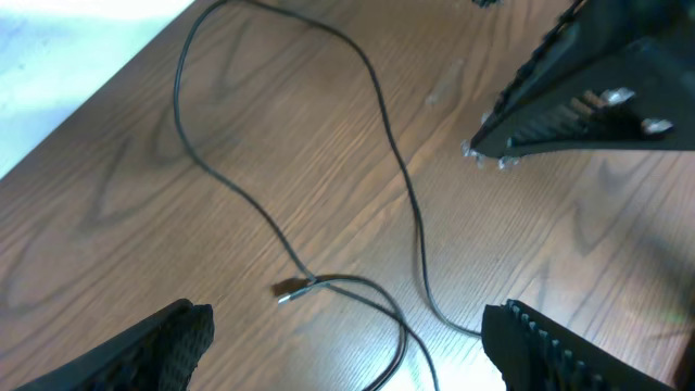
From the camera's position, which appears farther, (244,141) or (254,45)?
(254,45)

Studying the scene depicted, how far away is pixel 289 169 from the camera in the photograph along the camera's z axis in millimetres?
403

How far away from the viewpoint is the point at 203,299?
1.198ft

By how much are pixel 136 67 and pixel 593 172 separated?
1.884 ft

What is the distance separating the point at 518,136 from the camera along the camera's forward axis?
14.5 cm

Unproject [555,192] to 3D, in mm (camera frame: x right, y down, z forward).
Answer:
(255, -4, 435)

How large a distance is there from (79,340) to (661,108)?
0.465 m

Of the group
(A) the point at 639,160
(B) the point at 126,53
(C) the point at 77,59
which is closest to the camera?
(C) the point at 77,59

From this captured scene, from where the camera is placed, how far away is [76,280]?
0.355 metres

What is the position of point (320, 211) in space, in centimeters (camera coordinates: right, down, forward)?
(-3.3, 1.7, 39.7)

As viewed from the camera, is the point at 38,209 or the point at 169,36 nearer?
the point at 38,209

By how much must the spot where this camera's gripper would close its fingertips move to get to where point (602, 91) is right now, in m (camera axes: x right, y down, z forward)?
(0.079, -0.066, 0.013)

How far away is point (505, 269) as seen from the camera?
0.408m

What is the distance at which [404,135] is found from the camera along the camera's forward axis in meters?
0.428

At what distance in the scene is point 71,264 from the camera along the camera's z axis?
358 mm

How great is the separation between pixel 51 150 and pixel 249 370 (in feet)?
1.043

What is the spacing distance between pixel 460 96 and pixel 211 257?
1.163 feet

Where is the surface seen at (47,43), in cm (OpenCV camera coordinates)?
(-27.8, -13.9, 32.1)

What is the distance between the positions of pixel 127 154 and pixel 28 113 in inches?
3.60

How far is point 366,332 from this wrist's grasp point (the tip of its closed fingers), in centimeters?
30.3

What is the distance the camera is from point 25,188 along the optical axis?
368mm

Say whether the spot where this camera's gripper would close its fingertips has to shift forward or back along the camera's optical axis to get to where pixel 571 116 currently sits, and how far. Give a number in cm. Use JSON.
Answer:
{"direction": "forward", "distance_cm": 3.6}

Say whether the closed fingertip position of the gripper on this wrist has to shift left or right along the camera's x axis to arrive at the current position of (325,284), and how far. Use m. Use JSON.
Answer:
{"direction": "left", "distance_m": 0.026}

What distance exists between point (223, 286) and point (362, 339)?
15.7 centimetres

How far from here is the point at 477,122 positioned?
442 mm

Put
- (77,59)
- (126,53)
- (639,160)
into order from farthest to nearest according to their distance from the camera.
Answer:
(639,160)
(126,53)
(77,59)
